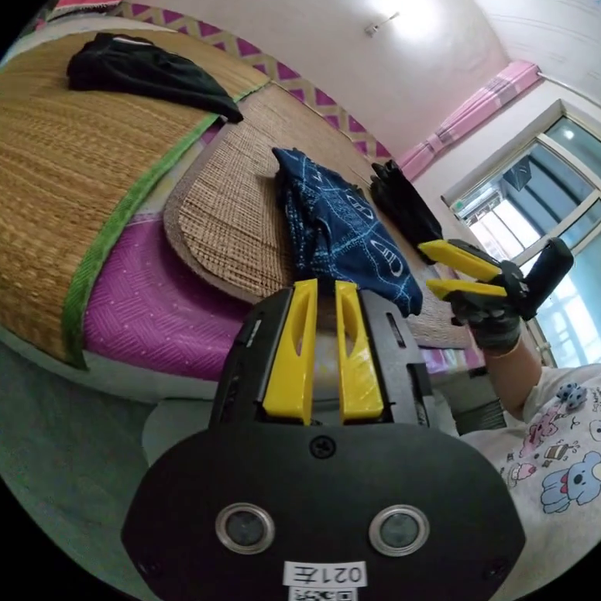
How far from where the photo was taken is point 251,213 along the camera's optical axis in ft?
0.996

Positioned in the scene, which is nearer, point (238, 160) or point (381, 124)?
point (238, 160)

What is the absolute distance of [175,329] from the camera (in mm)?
178

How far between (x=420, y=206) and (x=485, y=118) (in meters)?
2.061

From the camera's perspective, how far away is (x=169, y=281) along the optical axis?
192 millimetres

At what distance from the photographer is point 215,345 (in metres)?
0.196

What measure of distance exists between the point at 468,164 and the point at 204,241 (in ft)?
8.090

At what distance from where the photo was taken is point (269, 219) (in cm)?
32.4

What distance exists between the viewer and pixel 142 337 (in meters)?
0.156

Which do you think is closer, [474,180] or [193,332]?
[193,332]

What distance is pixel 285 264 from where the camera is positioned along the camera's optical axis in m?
0.293

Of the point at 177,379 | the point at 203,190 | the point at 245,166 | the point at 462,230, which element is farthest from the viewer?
the point at 462,230

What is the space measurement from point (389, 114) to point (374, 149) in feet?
1.427

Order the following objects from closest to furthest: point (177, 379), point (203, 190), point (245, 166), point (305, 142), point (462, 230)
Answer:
1. point (177, 379)
2. point (203, 190)
3. point (245, 166)
4. point (305, 142)
5. point (462, 230)

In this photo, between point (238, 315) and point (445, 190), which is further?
point (445, 190)

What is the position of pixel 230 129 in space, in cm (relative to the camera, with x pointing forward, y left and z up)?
(38.5, 17.1, 37.3)

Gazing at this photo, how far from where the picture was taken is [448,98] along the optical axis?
129.4cm

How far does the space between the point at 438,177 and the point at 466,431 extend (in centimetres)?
231.6

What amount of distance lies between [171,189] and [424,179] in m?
2.486

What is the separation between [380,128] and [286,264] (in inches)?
94.89

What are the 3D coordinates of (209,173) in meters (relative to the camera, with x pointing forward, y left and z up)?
(0.281, 0.142, 0.185)

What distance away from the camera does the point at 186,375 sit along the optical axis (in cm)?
17.6

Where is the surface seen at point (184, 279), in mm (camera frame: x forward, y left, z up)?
(204, 116, 18)
